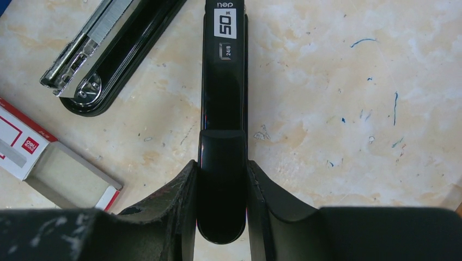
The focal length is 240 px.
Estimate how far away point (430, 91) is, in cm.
17.2
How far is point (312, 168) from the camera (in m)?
0.179
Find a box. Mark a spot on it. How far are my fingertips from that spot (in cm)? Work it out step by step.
Where the fingertips would meet: pixel (224, 164), depth ≈ 14.9 cm
Box: pixel (39, 160), depth ≈ 18.4 cm
Ahead = object depth - fingertip depth = 18.4 - 14.9 = 3.5 cm
Right of the fingertips ≈ -14.7 cm
Down from the fingertips ≈ 0.2 cm
Total distance = sqrt(ahead^2 + right^2 + down^2) = sqrt(3.5^2 + (-14.7)^2 + 0.2^2) = 15.1 cm
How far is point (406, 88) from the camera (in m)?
0.172
